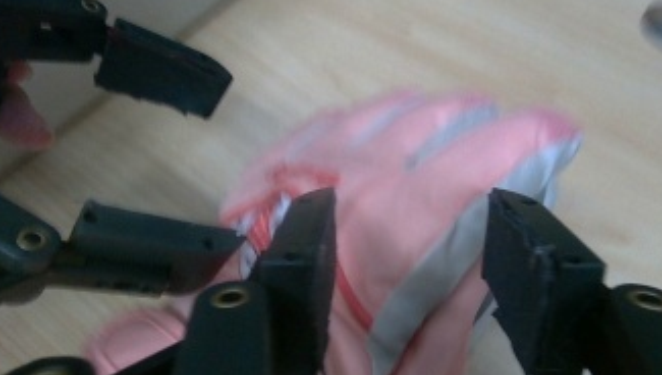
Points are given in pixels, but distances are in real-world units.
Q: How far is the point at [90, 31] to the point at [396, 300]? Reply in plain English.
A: The segment joining the point at [90, 31] and the point at [396, 300] has a length of 12.5 cm.
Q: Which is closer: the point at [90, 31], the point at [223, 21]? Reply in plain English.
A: From the camera's viewpoint, the closer of the point at [90, 31] and the point at [223, 21] is the point at [90, 31].
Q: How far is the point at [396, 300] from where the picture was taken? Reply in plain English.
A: The camera sees the point at [396, 300] at a depth of 11.2 cm.
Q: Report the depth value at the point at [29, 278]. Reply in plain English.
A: The depth of the point at [29, 278] is 9.9 cm.
